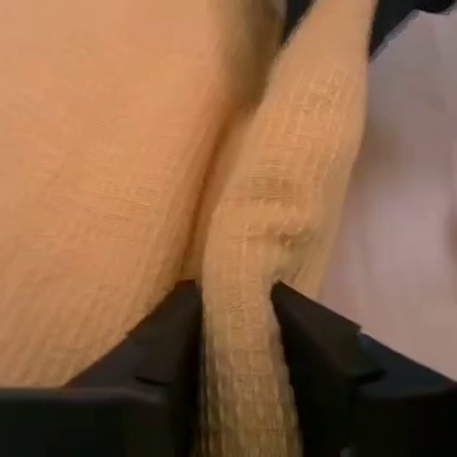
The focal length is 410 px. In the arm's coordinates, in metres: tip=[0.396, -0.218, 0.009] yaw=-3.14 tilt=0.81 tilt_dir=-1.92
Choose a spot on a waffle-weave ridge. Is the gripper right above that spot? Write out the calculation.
Waffle-weave ridge: pixel (243, 343)
Where the gripper would land: (226, 304)
Offset right in the image ≈ -0.004 m
Offset up in the image ≈ -0.012 m
Image right, in the arm's axes = (cos(yaw), sin(yaw)) = (cos(-3.14), sin(-3.14)) = (-1.000, -0.002)
Image up, in the arm's axes = (-sin(yaw), cos(yaw)) = (0.002, -1.000)
Move = offset right · image right + offset up · image up = -0.004 · (-1.000, -0.002) + (-0.012) · (0.002, -1.000) = (0.004, 0.012) m
New position = tip + move = (0.396, -0.218) + (0.004, 0.012) = (0.400, -0.206) m
Distance to move = √(0.004² + 0.012²) = 0.013 m
Lined up (within 0.02 m)? 0.013 < 0.02, so yes
